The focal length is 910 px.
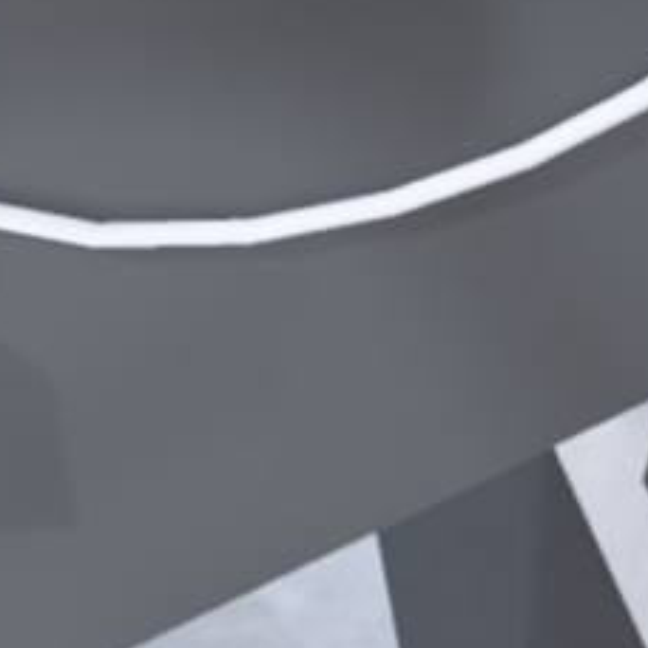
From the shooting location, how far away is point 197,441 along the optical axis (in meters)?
0.157

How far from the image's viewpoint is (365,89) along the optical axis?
12.4cm

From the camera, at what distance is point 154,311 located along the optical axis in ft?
0.462

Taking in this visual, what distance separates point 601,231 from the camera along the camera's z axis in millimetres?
141
